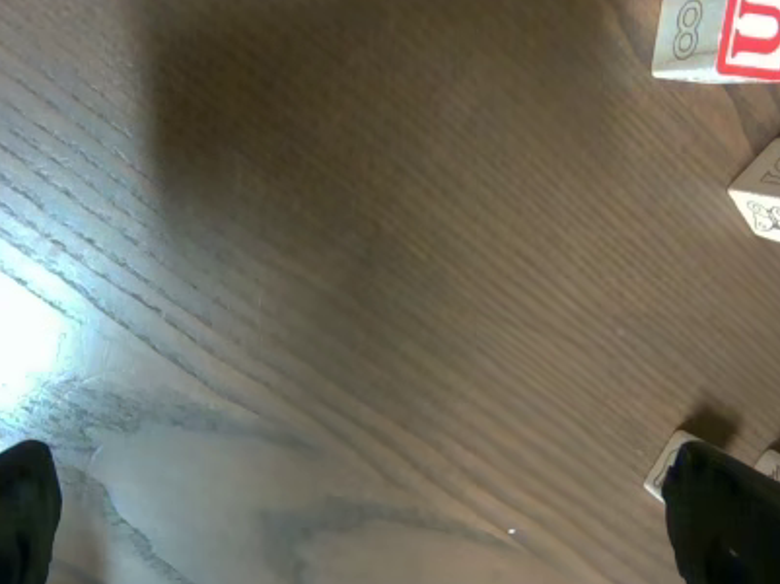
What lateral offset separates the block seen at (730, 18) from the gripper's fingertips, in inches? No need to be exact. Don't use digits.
Right by five inches
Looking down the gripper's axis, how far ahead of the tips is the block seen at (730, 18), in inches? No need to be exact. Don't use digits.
Six inches
